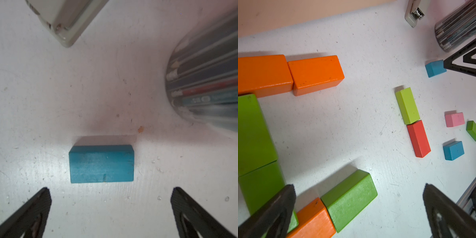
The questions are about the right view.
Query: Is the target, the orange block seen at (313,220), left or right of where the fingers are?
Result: left
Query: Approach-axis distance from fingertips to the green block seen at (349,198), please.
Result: about 3.1 cm
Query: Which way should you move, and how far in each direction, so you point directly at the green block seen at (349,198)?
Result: left 0.9 cm, down 5.3 cm
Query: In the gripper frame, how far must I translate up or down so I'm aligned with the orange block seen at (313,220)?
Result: down 5.1 cm
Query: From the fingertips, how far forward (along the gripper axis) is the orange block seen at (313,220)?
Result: about 0.9 cm
